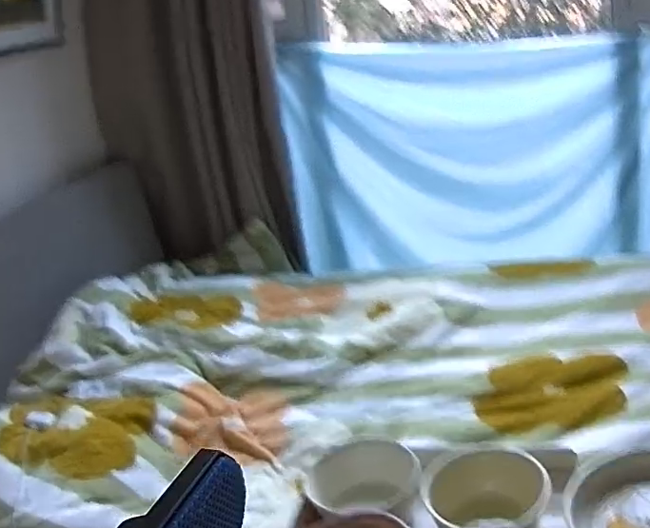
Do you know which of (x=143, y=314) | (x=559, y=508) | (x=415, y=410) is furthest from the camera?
(x=143, y=314)

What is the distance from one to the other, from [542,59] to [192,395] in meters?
1.283

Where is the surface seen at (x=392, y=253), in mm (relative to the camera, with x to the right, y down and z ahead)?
(216, -34, 1874)

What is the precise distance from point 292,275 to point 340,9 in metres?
0.810

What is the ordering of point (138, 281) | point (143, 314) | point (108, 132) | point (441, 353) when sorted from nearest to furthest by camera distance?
1. point (441, 353)
2. point (143, 314)
3. point (138, 281)
4. point (108, 132)

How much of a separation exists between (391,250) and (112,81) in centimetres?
106.4

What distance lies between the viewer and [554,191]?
165.0 cm

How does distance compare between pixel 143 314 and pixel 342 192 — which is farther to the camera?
pixel 342 192

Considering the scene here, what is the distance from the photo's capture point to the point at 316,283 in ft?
5.274

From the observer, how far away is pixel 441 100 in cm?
166.5

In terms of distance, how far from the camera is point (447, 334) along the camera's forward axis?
123.8 centimetres

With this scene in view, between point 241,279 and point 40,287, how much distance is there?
570 mm

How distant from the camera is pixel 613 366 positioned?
3.273ft

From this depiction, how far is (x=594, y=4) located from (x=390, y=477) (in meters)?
1.497

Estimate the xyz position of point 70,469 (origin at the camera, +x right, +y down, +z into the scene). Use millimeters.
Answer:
(-452, 327, 890)

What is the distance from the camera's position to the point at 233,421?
42.85 inches

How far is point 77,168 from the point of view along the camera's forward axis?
168.6 cm

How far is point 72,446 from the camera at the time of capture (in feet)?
3.059

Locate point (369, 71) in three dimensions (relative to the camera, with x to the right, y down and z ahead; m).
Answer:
(0.113, -0.573, 1.695)

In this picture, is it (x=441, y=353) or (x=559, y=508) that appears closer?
(x=559, y=508)

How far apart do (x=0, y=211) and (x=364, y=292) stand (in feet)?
3.271

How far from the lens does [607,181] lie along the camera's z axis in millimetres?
1593

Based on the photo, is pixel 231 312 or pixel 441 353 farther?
pixel 231 312
